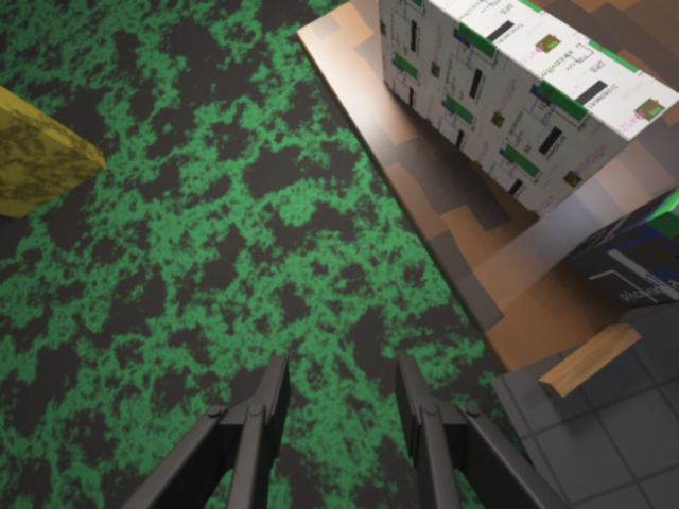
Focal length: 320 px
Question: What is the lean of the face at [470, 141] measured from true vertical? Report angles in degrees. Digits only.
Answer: 0

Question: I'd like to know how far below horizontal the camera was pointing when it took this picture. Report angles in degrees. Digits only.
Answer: 71

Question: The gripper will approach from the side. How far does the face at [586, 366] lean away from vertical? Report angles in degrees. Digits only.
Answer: 89

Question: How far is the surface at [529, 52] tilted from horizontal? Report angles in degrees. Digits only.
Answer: 0

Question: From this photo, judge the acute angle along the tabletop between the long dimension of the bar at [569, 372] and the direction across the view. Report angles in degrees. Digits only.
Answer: 36

